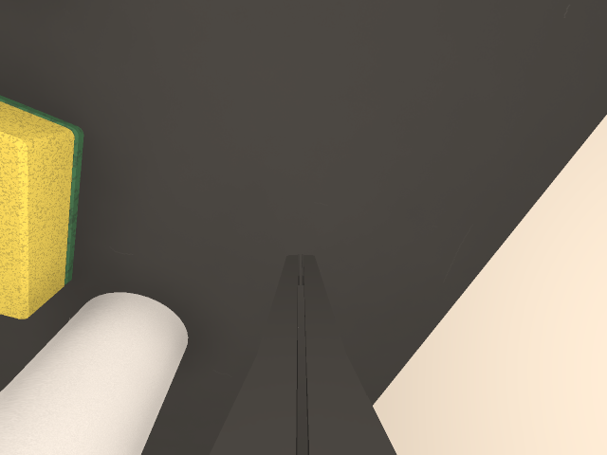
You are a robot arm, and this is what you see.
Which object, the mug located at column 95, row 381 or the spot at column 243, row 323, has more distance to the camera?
The spot at column 243, row 323
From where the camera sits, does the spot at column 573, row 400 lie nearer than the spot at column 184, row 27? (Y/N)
N
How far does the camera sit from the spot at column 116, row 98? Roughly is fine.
14 cm
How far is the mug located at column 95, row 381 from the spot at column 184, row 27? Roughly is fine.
18 cm
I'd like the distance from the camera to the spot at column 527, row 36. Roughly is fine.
13 cm
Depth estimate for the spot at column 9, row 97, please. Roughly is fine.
14 cm
